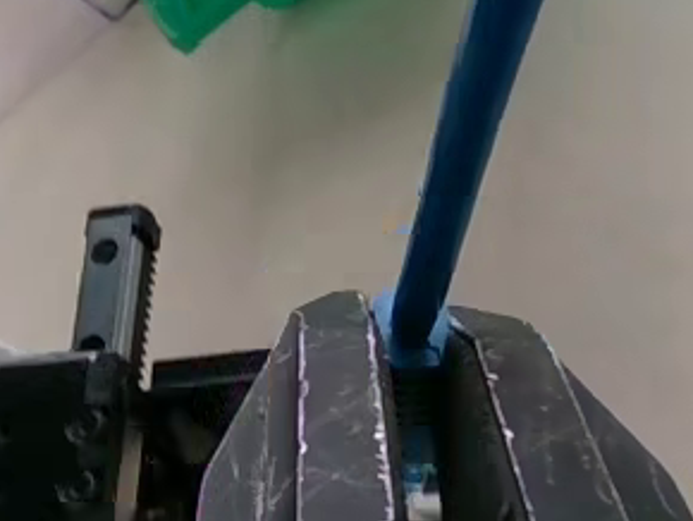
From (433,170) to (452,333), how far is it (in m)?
0.020

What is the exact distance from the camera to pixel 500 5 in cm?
6.9

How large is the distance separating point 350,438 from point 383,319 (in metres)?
0.022

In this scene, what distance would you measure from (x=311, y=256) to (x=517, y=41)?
18.5 cm

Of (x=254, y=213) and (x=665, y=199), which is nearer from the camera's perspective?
(x=665, y=199)

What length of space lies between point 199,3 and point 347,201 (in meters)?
0.088

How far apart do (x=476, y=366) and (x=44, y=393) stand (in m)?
0.098

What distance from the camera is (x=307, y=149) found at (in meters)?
0.278

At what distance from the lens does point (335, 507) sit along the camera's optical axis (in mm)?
63

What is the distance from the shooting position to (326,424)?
0.072 m

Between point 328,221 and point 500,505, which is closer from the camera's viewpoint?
point 500,505

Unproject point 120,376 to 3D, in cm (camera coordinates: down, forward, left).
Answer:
(2.0, 16.2, 3.9)

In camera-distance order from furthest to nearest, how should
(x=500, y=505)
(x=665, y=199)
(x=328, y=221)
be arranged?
(x=328, y=221) > (x=665, y=199) > (x=500, y=505)

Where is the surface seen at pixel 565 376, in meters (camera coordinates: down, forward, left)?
(0.010, 0.080, -0.019)

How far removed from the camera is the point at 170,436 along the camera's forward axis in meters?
0.173

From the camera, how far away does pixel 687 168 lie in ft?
0.578

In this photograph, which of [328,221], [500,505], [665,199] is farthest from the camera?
[328,221]

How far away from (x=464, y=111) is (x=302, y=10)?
25.3cm

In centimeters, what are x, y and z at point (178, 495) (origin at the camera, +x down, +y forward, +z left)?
(4.4, 17.4, 3.1)

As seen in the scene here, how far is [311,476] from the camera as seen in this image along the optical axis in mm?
66

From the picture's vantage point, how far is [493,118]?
0.072 metres

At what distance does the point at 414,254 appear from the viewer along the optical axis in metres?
0.081
